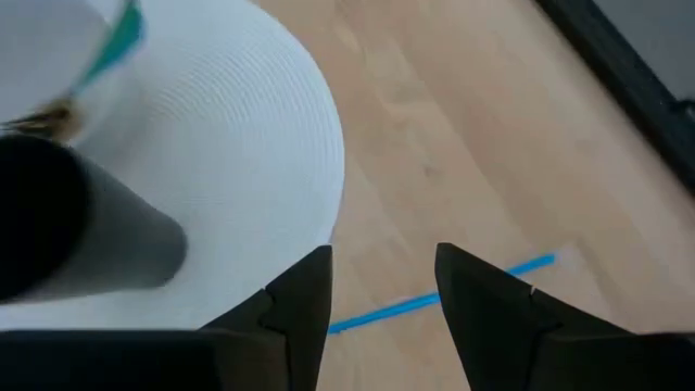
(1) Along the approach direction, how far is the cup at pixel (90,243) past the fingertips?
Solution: 39 millimetres
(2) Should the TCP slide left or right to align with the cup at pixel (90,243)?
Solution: left
